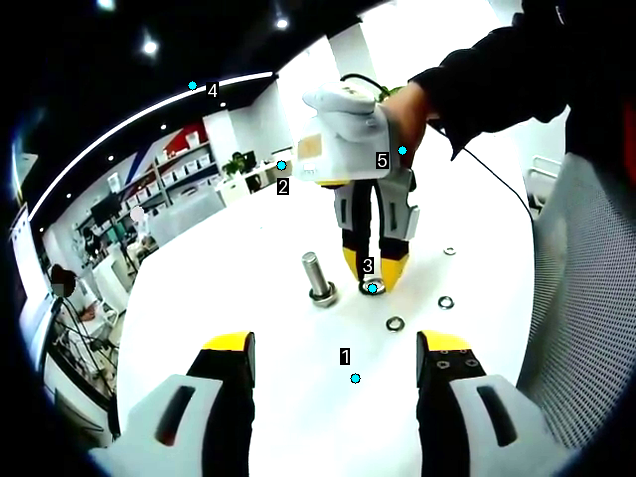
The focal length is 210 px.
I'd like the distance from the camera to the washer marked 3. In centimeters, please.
~24.4 centimeters

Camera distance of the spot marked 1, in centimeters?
~15.7 centimeters

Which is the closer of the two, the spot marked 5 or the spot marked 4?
The spot marked 5

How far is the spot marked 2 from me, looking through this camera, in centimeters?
~337.6 centimeters

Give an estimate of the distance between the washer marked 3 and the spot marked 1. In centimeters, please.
~11.2 centimeters

